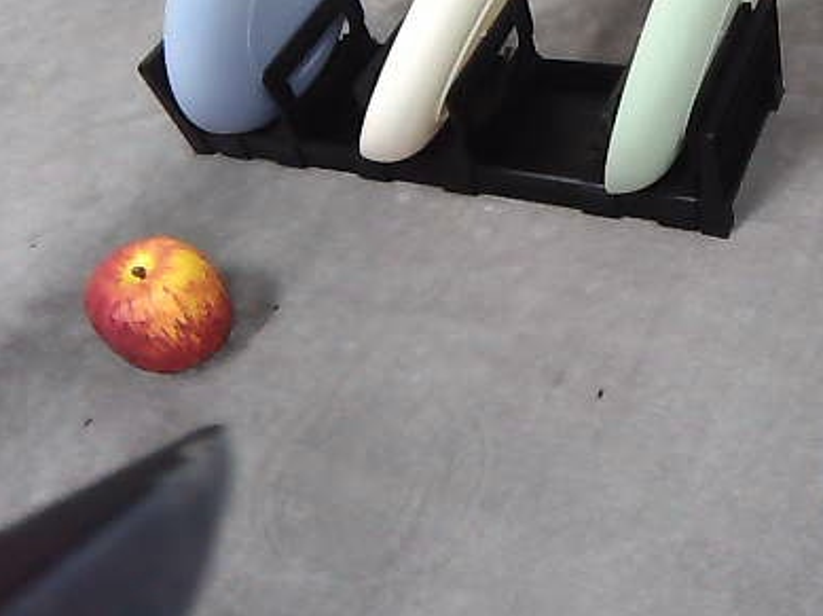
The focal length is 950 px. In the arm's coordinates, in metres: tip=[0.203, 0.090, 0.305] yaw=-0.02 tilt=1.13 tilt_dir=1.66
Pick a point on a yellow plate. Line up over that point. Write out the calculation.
Yellow plate: pixel (455, 7)
Going straight down, the gripper lands: below the picture
Error right in the picture: about -0.078 m
Error up in the picture: about 0.346 m
Picture right, in the arm's axes = (cos(yaw), sin(yaw)) = (cos(-0.02), sin(-0.02)) = (1.000, -0.020)
Picture up, in the arm's axes = (-sin(yaw), cos(yaw)) = (0.020, 1.000)
Move = error right * picture right + error up * picture up = -0.078 * (1.000, -0.020) + 0.346 * (0.020, 1.000) = (-0.071, 0.348) m
New position = tip + move = (0.203, 0.090) + (-0.071, 0.348) = (0.132, 0.438) m
Length of the move = sqrt((-0.071)^2 + 0.348^2) = 0.355 m
Lined up before moving (within 0.02 m)? 0.355 >= 0.02, so no
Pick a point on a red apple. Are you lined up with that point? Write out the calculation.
Red apple: pixel (161, 301)
Going straight down, the gripper lands: below the picture
Error right in the picture: about -0.262 m
Error up in the picture: about 0.262 m
Picture right, in the arm's axes = (cos(yaw), sin(yaw)) = (cos(-0.02), sin(-0.02)) = (1.000, -0.020)
Picture up, in the arm's axes = (-sin(yaw), cos(yaw)) = (0.020, 1.000)
Move = error right * picture right + error up * picture up = -0.262 * (1.000, -0.020) + 0.262 * (0.020, 1.000) = (-0.257, 0.267) m
New position = tip + move = (0.203, 0.090) + (-0.257, 0.267) = (-0.054, 0.357) m
Length of the move = sqrt((-0.257)^2 + 0.267^2) = 0.371 m
Lined up (within 0.02 m)? 0.371 >= 0.02, so no
